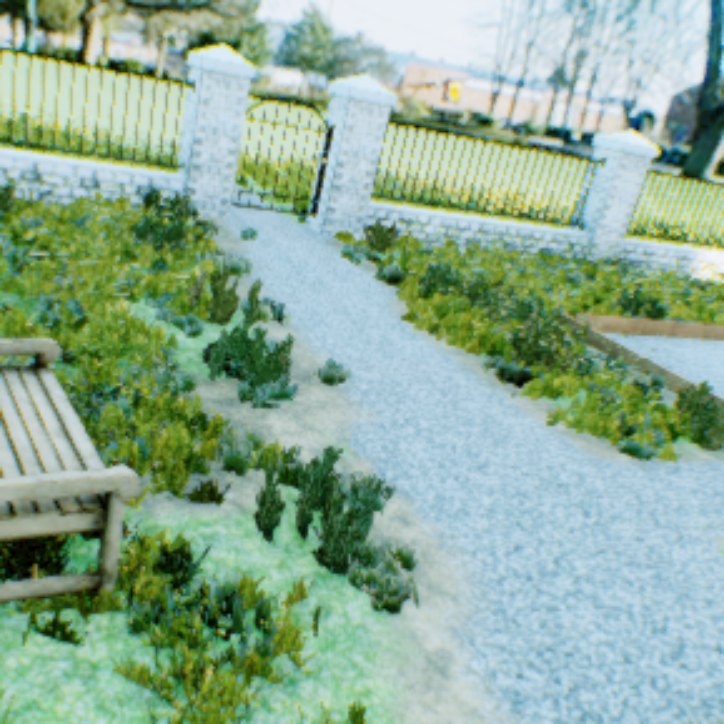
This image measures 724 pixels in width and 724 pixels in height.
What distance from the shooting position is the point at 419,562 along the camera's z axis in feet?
15.4

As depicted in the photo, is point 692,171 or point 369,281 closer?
point 369,281

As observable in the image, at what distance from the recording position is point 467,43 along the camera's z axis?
224ft

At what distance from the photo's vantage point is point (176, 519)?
4.54m

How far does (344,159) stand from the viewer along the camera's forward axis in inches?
522

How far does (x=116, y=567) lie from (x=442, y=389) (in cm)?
441

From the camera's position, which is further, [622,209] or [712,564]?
[622,209]

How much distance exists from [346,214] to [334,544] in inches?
390

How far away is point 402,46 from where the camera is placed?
223 ft

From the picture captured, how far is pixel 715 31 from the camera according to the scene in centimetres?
6710

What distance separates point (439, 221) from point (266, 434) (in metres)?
9.38

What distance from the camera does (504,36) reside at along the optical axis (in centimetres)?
6829

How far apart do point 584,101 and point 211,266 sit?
220 feet

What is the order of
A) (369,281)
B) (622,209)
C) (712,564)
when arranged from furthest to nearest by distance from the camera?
(622,209) > (369,281) > (712,564)

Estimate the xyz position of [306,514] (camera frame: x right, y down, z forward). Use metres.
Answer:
(-0.34, 0.90, 4.60)

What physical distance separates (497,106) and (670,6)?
1450cm

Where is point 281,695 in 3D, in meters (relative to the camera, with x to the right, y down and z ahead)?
(-0.36, 1.48, 3.43)

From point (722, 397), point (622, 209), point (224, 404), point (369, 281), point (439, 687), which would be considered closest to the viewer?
point (439, 687)

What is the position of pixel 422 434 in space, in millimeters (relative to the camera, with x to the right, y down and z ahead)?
(451, 601, 6441)

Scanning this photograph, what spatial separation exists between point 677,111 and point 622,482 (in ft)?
232

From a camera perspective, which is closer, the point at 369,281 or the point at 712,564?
the point at 712,564

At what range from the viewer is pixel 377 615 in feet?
13.6

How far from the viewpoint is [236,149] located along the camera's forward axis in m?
12.5
